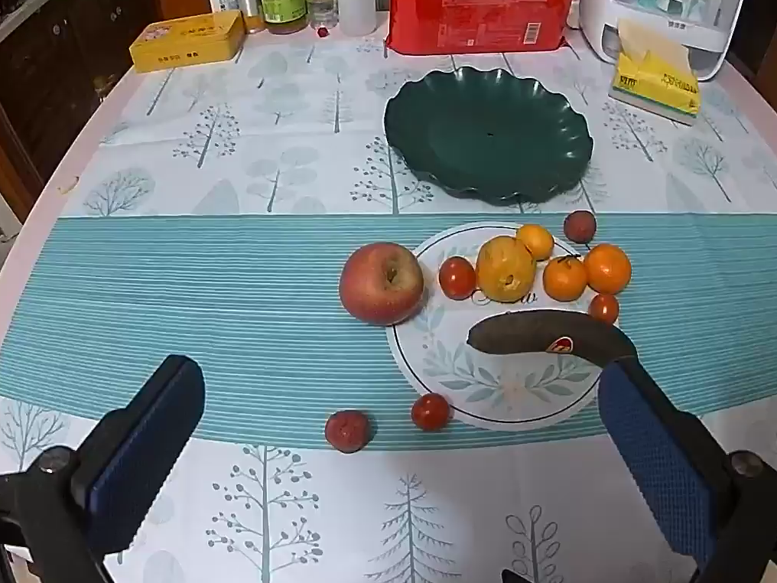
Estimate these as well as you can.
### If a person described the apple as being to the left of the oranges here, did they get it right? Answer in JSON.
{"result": "yes"}

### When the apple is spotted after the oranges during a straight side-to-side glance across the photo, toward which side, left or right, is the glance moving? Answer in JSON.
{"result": "left"}

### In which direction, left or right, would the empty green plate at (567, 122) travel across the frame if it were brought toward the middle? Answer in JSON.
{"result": "left"}

